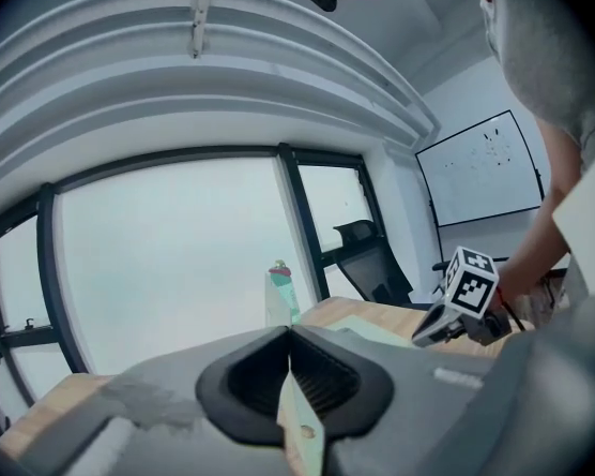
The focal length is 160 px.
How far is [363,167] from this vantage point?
4.941 ft

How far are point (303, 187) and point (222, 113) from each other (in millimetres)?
678

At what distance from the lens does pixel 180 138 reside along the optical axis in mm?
688

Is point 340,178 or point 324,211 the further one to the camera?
point 340,178

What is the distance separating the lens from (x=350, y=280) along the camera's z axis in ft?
2.626

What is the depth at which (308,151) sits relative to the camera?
3.943 ft

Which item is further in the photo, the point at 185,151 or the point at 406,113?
the point at 406,113

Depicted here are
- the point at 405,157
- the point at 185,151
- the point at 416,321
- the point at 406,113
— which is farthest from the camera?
the point at 405,157

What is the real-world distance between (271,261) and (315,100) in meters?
1.180

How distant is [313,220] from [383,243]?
51.2 centimetres

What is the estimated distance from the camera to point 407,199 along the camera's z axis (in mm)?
1356

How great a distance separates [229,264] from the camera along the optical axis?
864 mm

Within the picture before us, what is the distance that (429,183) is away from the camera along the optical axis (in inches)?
59.28

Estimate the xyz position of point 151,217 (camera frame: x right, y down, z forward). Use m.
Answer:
(-0.805, -0.123, 0.690)

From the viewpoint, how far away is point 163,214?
72.5 centimetres

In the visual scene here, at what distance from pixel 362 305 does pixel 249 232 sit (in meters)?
0.723

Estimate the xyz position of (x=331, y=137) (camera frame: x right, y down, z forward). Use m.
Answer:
(0.272, -0.781, 1.144)

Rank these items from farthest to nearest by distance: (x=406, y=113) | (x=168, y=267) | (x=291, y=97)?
(x=406, y=113)
(x=291, y=97)
(x=168, y=267)

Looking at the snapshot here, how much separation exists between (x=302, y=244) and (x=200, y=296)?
0.699m

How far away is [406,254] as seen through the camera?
135.3cm

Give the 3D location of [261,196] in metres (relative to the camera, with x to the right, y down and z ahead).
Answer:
(-0.235, -0.275, 1.032)

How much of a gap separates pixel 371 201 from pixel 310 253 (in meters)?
0.914
